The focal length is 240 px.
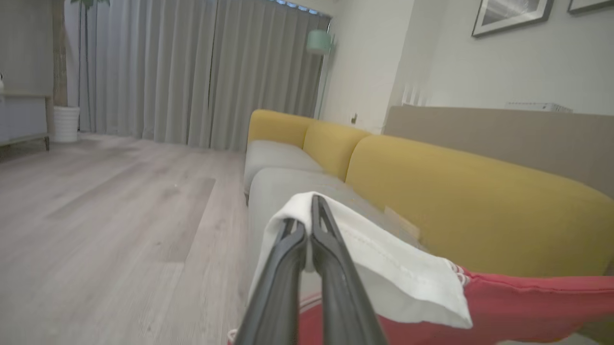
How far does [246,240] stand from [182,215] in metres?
0.458

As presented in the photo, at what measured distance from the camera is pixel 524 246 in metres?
0.566

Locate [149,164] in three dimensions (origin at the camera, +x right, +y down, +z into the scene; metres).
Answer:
(-1.476, -0.176, 2.170)

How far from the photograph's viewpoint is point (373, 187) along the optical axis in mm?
1258

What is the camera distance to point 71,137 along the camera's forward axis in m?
2.323

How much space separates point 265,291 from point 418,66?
2040 mm

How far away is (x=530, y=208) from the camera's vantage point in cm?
57.3

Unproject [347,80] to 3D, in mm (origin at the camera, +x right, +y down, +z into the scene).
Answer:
(436, -1109, 2533)

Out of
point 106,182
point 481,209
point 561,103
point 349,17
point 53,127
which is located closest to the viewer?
point 481,209

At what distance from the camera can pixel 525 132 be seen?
33.38 inches

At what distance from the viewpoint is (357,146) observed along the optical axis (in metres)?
1.514

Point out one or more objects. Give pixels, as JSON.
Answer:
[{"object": "red cloth", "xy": [528, 297]}]

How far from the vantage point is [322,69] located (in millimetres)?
3446

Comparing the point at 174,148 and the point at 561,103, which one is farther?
the point at 174,148

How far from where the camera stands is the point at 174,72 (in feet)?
9.797

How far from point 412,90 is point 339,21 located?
1940mm

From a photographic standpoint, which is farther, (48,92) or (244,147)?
(244,147)

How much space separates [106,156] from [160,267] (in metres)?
1.839
